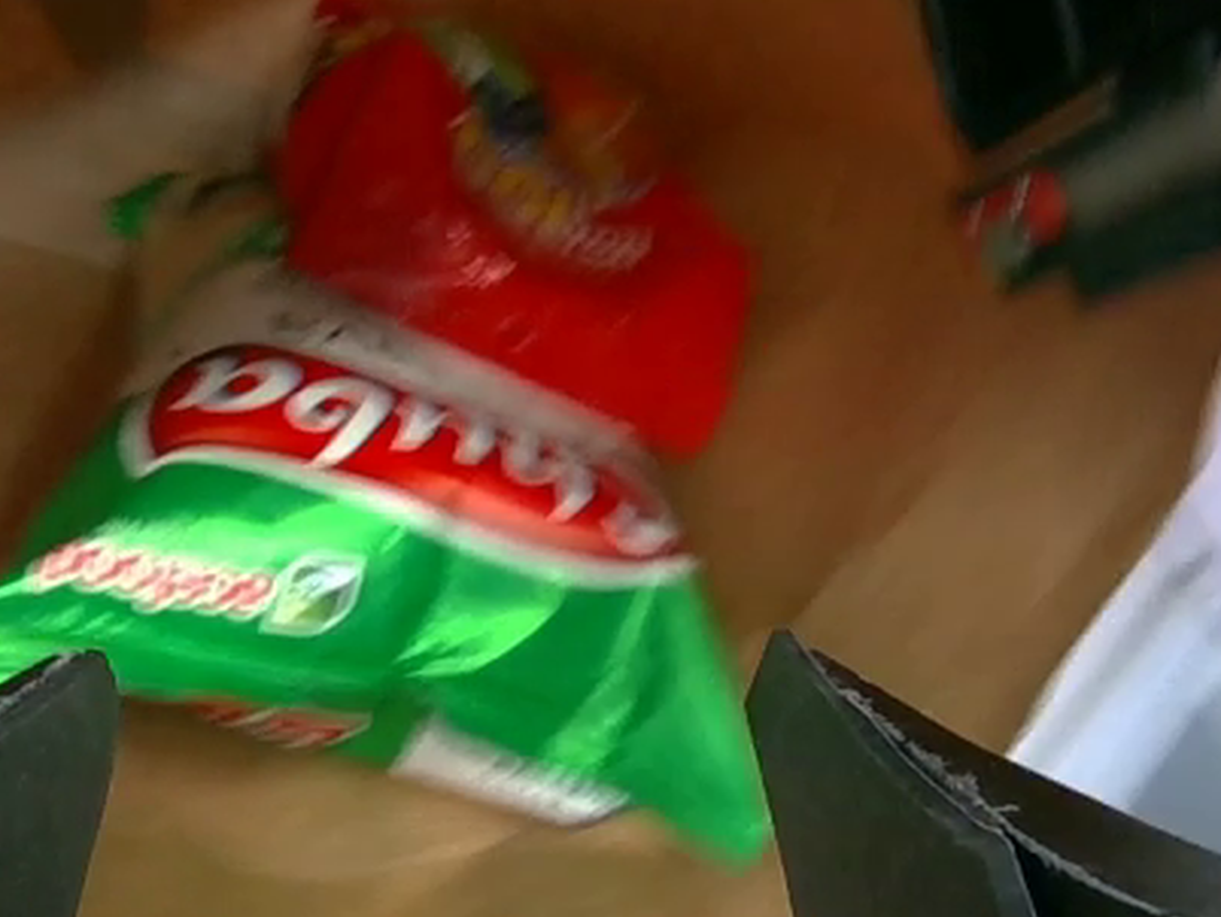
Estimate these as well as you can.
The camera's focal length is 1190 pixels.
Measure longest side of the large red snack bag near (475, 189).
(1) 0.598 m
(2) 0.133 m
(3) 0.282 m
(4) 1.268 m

(2) 0.133 m

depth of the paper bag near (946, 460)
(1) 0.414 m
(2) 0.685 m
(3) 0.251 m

(3) 0.251 m

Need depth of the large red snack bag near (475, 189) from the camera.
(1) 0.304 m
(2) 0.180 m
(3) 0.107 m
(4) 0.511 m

(1) 0.304 m

